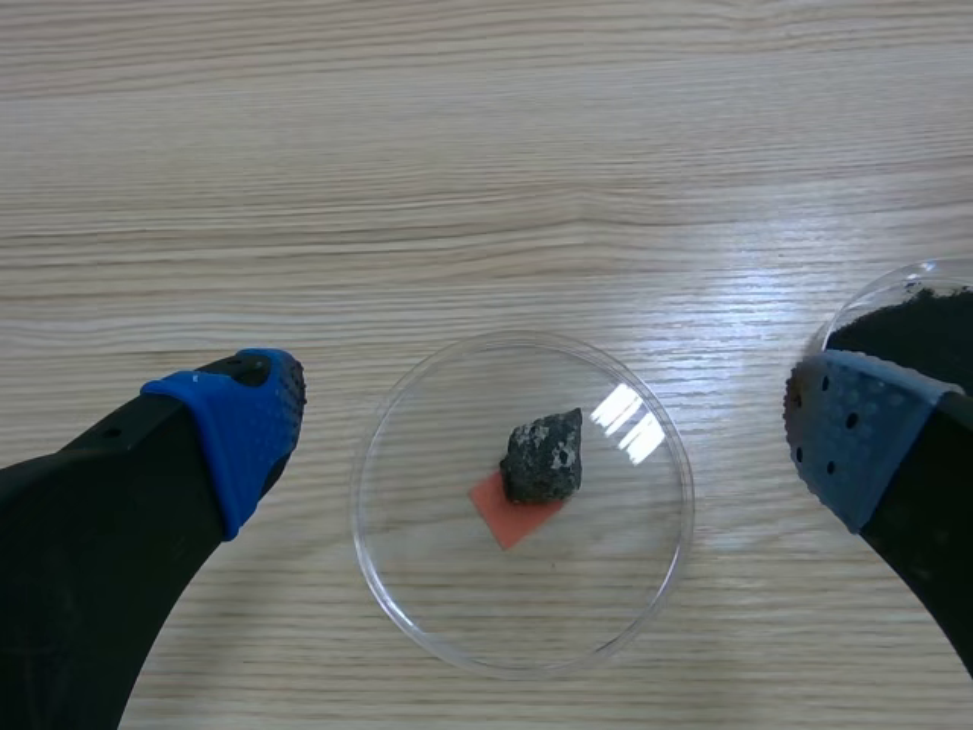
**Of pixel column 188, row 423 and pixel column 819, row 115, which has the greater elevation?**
pixel column 188, row 423

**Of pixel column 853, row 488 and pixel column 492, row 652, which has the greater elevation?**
pixel column 853, row 488

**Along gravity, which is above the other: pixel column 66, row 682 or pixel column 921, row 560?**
pixel column 66, row 682

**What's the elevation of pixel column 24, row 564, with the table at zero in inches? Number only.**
4.3

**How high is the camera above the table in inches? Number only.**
6.7

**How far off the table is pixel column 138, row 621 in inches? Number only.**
3.5

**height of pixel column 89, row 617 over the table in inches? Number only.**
3.9

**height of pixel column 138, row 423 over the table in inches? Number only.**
3.8

